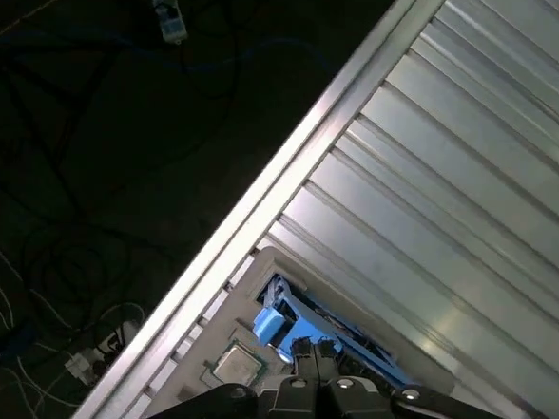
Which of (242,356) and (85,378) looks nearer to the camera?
(242,356)

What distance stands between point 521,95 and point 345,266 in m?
0.232

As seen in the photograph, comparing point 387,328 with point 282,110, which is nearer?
point 387,328

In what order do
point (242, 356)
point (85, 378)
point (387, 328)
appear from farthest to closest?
point (85, 378) > point (387, 328) > point (242, 356)

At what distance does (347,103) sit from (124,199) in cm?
95.4

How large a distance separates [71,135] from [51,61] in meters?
0.224

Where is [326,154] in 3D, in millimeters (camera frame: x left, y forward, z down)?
(-43, 346, -50)

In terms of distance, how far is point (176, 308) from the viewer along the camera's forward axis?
0.337 meters

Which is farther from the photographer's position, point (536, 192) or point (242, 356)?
point (536, 192)

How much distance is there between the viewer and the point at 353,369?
0.618 feet

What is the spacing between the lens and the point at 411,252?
342mm

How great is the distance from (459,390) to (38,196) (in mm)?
1213

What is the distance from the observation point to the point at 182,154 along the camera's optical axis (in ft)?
3.761

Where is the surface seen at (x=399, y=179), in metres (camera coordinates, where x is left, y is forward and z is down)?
(-0.111, 0.345, -0.028)

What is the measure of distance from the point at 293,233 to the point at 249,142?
0.851 metres

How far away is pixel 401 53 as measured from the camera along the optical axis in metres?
0.350

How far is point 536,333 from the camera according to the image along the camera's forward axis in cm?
34.1

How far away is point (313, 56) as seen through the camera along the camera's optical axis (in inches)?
46.45

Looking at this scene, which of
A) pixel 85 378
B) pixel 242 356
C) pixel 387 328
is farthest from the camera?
pixel 85 378

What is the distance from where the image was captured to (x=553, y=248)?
345mm

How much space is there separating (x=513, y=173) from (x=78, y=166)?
3.742 feet

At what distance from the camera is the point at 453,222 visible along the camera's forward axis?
345mm

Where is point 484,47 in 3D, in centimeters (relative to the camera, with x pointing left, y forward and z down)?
(-19.4, 35.3, -15.4)
